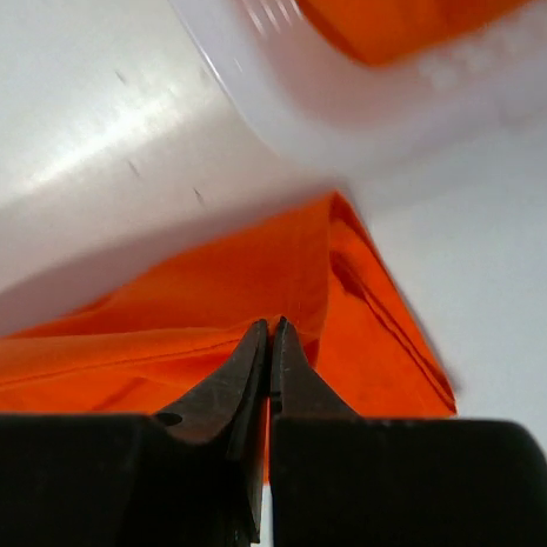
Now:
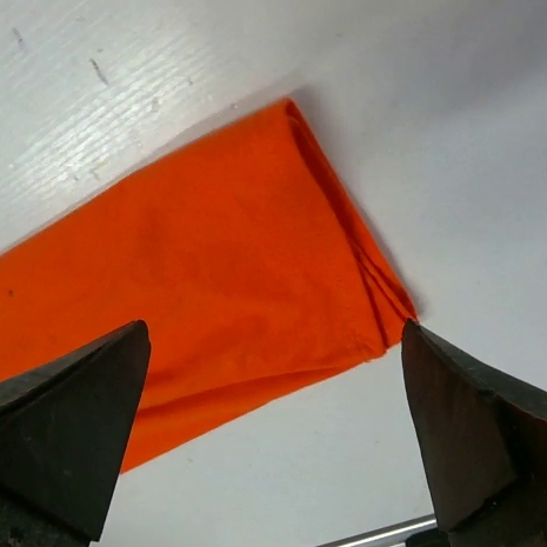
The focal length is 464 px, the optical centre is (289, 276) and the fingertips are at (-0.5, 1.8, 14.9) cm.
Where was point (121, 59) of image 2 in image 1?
[216, 190]
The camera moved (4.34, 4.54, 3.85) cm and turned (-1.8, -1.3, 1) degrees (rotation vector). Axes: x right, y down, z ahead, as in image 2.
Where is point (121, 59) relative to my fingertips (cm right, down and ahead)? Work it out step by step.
Match in image 1: (216, 190)
Lens distortion: small
Corrected for the turn = (216, 190) rotated by (1.8, 1.3, -1) degrees = (225, 176)
Parallax in y = 176 - 59 = 117 px
Pixels from centre = 176 - 276 = -100 px
Depth = (focal length · move down - pixels from centre · move ahead) / parallax = (464 · 4.54 - (-100) · 3.85) / 117 = (2106.56 - (-385)) / 117 = 2491.56 / 117 = 21.3 cm
Right of the camera = (x - centre x) · depth / focal length = (121 - 289) · 21.3 / 464 = -7.7 cm
Down from the camera = (y - centre y) · depth / focal length = (59 - 276) · 21.3 / 464 = -10.0 cm
From the fingertips = (right, down, depth) - fingertips = (-7.7, -10.0, 21.3) - (-0.5, 1.8, 14.9) = (-7.2, -11.8, 6.4) cm
Between the fingers? no
